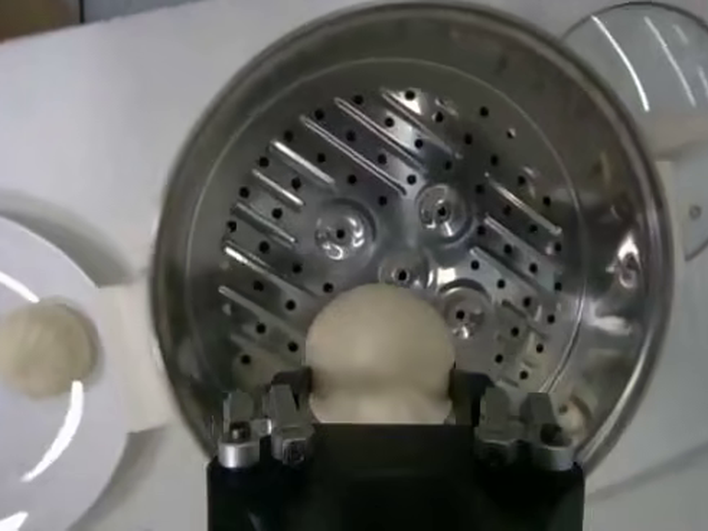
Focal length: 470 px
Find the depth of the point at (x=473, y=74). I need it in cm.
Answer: 30.9 cm
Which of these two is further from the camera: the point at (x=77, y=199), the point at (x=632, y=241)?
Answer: the point at (x=77, y=199)
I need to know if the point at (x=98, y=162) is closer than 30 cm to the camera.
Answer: no
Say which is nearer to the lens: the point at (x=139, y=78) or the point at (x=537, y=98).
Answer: the point at (x=537, y=98)
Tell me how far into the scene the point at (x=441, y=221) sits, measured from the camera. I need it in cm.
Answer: 32.2 cm
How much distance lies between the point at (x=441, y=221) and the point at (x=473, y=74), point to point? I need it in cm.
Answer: 9.8 cm
